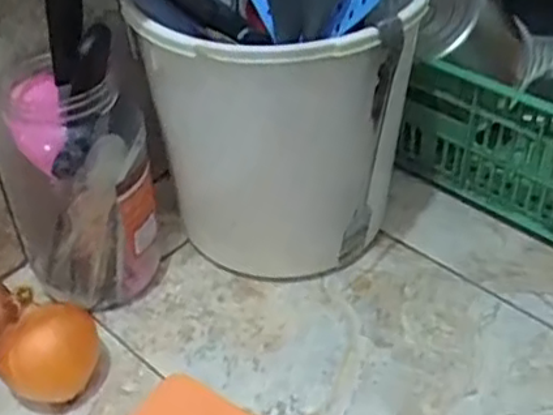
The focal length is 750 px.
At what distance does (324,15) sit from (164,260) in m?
0.26

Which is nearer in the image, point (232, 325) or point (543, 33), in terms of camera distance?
point (232, 325)

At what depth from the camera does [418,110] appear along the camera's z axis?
715 mm

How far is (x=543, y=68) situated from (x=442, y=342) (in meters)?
0.35

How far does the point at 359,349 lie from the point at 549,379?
0.485 feet

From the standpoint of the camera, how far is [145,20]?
1.683 feet

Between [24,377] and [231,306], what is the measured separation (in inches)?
7.27

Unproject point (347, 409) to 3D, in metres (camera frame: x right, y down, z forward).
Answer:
(0.054, 0.152, 0.577)

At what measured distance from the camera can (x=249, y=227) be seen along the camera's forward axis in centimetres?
63.5

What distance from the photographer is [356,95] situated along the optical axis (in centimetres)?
52.8

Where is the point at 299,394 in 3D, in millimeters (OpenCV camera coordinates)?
(17, 144, 586)

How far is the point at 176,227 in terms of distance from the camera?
716 mm

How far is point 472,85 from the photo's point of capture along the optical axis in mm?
661

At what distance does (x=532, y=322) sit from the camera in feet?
2.08

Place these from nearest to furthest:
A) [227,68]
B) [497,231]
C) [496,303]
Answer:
1. [227,68]
2. [496,303]
3. [497,231]

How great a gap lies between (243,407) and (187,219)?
0.17 m

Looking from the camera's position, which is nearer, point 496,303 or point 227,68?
point 227,68

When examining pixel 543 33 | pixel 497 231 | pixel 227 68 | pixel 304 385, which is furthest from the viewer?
pixel 543 33

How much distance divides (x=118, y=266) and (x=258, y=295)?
125 mm

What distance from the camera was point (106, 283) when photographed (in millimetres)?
623

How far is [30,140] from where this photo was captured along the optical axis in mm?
555

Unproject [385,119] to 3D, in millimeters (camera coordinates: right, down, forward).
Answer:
(84, -68, 580)
